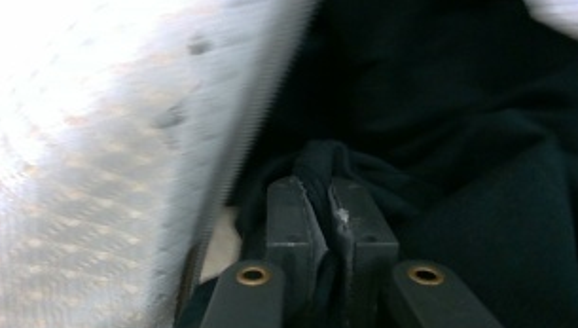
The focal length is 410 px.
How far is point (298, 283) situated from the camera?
0.250ft

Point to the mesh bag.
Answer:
[67, 145]

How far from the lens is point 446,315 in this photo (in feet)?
0.205

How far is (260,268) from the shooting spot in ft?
0.235

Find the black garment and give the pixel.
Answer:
(467, 126)

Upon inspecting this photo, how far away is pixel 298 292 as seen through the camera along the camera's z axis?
0.076 metres
